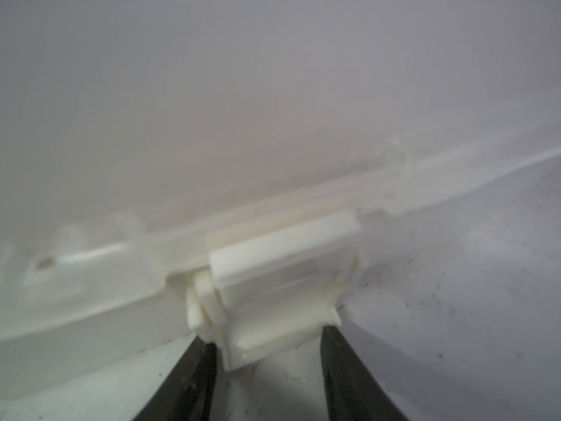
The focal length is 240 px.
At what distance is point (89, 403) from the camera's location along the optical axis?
8.5 centimetres

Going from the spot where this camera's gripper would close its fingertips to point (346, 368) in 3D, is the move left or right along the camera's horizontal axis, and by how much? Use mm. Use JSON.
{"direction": "right", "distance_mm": 25}

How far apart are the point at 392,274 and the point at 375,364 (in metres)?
0.041

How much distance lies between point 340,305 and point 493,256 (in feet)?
0.288

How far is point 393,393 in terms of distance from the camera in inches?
3.70

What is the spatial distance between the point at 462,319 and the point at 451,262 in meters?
0.027

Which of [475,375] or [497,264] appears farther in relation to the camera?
[497,264]

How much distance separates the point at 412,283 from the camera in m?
0.121

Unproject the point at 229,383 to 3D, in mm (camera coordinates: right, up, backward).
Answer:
(-20, -63, -92)

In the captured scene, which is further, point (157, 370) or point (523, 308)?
point (523, 308)

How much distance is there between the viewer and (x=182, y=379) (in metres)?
0.067

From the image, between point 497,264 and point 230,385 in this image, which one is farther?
point 497,264

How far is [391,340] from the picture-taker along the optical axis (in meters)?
0.105

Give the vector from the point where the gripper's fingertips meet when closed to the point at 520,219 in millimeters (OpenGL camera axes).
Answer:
(144, 45, -51)

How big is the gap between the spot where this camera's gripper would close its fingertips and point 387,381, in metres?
0.049

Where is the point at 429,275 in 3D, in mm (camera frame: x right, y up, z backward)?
(74, -30, -123)

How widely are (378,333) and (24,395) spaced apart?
144 millimetres

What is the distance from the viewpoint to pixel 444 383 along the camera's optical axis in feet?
0.319

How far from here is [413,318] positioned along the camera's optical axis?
4.37 inches

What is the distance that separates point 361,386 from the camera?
66mm

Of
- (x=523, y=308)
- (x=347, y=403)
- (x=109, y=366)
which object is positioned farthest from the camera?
(x=523, y=308)

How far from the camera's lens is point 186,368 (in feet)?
0.232

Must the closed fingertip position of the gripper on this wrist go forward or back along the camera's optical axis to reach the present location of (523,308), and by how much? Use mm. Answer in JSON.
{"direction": "forward", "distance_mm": 21}

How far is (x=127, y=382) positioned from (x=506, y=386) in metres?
0.148

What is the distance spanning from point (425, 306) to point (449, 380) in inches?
1.05

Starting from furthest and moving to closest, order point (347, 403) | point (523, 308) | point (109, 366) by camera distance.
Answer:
point (523, 308), point (109, 366), point (347, 403)

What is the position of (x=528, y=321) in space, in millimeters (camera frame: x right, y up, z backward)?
(110, -46, -113)
